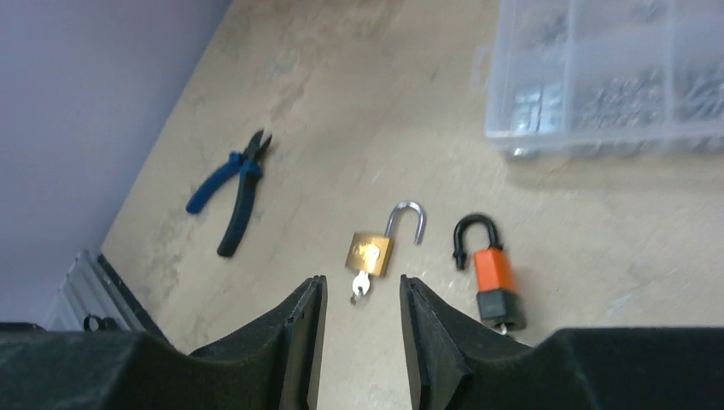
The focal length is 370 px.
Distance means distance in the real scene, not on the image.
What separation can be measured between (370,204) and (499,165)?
11.5cm

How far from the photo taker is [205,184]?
45.9 centimetres

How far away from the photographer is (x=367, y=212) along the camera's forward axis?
0.333 meters

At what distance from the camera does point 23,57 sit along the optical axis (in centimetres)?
49.8

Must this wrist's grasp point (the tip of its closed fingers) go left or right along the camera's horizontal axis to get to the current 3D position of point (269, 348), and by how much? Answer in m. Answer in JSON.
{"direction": "left", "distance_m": 0.017}

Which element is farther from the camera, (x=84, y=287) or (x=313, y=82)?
(x=84, y=287)

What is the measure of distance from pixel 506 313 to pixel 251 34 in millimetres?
543

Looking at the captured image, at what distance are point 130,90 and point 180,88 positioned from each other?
0.255 feet

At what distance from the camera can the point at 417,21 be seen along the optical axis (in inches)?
14.85

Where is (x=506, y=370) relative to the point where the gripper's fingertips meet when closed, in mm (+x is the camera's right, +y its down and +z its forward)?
(19, -7, -103)

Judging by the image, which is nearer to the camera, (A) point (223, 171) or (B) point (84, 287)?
(A) point (223, 171)

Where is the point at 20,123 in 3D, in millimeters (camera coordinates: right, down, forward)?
(-491, -122, 517)

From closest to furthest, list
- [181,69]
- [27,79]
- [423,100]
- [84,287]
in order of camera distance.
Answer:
[423,100]
[27,79]
[84,287]
[181,69]

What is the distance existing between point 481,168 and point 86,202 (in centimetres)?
63.6

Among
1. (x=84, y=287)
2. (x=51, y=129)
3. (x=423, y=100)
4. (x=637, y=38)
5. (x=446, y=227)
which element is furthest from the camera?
(x=84, y=287)

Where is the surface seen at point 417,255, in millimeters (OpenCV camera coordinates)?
(38, 36, 292)

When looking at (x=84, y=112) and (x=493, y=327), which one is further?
(x=84, y=112)

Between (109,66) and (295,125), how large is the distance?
1.199 feet

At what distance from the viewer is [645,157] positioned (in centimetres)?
22.9

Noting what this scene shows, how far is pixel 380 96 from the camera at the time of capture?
371mm

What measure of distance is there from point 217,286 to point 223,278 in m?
0.012

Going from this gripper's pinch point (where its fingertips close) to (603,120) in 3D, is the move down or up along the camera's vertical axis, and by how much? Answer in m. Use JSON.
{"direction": "up", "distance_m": 0.079}

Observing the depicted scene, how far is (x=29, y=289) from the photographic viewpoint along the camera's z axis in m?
0.591

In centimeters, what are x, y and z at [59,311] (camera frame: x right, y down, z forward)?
(-51.0, 16.7, 60.3)

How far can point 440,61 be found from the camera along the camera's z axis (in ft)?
1.129

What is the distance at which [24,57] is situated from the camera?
499mm

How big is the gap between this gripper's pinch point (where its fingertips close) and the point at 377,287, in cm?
15.9
